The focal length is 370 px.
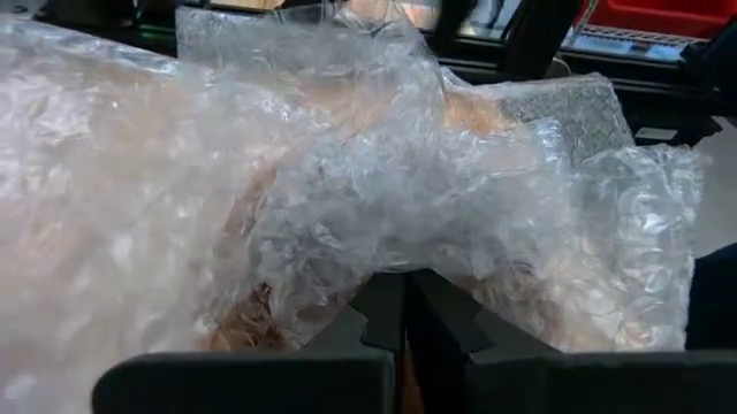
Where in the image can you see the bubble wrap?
[344,183]

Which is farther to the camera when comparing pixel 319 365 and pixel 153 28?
pixel 153 28

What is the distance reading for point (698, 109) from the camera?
1.222 ft

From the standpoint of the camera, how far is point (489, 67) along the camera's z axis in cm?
33.4

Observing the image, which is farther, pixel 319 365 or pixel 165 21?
pixel 165 21

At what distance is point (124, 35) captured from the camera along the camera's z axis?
29.0cm

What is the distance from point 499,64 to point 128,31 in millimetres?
310

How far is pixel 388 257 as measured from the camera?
4.24 inches

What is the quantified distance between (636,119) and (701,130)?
76 millimetres

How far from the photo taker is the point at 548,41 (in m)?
0.306

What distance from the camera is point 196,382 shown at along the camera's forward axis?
35mm

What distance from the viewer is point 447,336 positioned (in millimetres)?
65

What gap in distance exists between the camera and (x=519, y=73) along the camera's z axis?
323 mm

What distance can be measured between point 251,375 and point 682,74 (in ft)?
1.697

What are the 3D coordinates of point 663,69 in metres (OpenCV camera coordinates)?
(0.310, -0.150, 0.391)

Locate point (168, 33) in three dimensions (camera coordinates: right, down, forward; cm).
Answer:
(-16.4, -14.3, 29.8)

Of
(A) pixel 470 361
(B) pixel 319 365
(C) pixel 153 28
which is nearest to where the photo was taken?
(B) pixel 319 365
